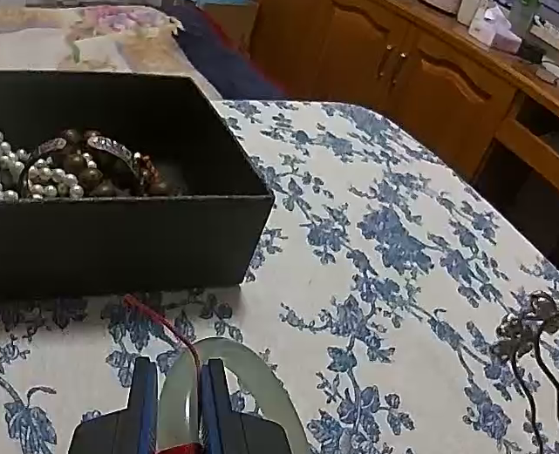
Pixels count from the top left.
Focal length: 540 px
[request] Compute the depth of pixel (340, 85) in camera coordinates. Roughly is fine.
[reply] around 1.7 m
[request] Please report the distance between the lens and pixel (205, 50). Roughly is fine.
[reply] around 1.3 m
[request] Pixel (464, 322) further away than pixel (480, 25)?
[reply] nope
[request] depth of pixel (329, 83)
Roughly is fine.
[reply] around 1.8 m
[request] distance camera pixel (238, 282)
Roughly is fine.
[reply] around 0.3 m
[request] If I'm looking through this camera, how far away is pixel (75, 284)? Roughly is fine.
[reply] around 0.2 m
